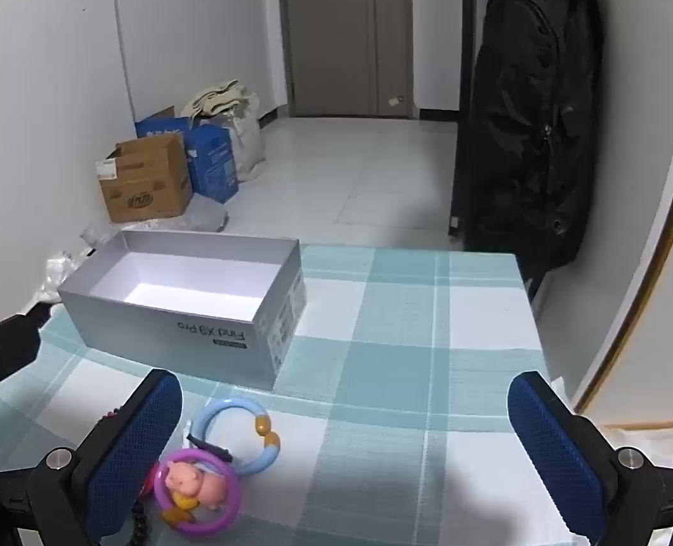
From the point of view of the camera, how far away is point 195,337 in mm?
236

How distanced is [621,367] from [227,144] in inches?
55.43

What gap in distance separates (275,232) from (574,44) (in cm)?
105.7

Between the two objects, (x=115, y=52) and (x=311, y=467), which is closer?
(x=311, y=467)

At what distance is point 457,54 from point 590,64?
205.6 centimetres

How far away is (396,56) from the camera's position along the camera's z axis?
2133 mm

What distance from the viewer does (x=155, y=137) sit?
1132 millimetres

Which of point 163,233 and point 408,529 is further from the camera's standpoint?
point 163,233

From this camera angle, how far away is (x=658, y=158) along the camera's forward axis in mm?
264

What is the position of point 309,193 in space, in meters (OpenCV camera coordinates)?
(-0.106, -0.308, 1.495)

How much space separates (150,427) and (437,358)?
21.8 cm

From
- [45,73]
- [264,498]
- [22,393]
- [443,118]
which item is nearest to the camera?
[264,498]

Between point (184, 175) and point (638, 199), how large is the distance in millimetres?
1191

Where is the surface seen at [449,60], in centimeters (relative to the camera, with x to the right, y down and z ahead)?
(68.5, -129.6, 206.4)

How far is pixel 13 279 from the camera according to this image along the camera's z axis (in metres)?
0.807

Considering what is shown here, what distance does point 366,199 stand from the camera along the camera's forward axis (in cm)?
142.2

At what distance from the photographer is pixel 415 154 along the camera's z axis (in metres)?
1.798

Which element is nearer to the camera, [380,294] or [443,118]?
[380,294]

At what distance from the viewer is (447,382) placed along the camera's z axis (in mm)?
246

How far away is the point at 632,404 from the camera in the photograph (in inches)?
16.86

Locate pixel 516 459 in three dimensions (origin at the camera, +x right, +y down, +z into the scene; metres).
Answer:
(0.103, 0.109, 0.190)

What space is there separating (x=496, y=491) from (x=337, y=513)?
0.286 ft

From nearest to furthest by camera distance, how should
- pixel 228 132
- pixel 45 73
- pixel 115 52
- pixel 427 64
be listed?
pixel 45 73 < pixel 115 52 < pixel 228 132 < pixel 427 64
